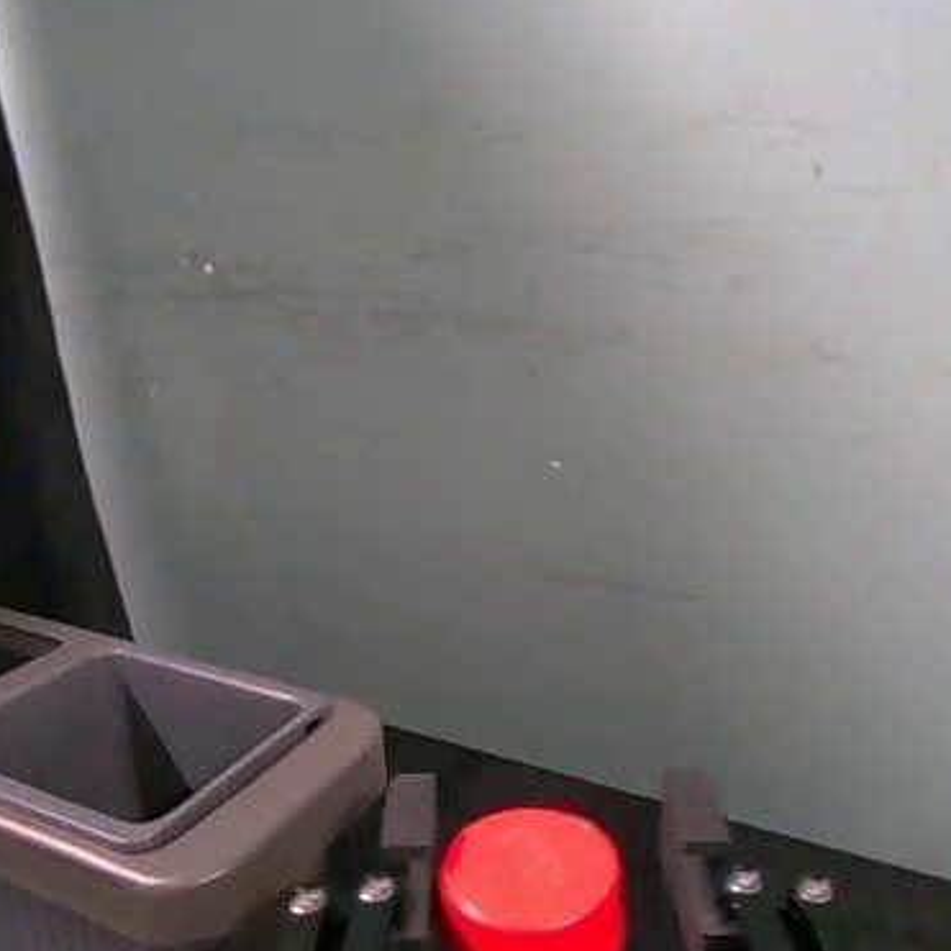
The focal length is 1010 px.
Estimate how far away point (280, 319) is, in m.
0.85
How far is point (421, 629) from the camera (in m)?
0.86
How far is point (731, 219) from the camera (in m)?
0.65
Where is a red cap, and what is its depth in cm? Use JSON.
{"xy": [534, 913], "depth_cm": 13.7}
